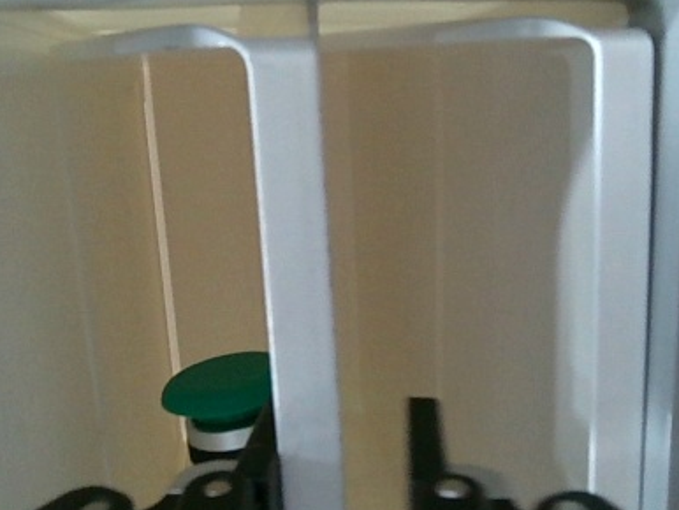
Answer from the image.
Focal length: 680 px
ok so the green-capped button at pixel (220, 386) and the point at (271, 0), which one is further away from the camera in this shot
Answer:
the green-capped button at pixel (220, 386)
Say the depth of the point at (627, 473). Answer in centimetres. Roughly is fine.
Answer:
approx. 15 centimetres
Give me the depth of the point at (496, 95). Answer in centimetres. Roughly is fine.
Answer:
approx. 20 centimetres
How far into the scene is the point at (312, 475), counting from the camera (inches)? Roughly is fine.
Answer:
approx. 5 inches
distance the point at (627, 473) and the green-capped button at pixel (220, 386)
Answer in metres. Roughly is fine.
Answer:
approx. 0.11 metres
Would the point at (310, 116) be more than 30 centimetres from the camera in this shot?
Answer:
nope
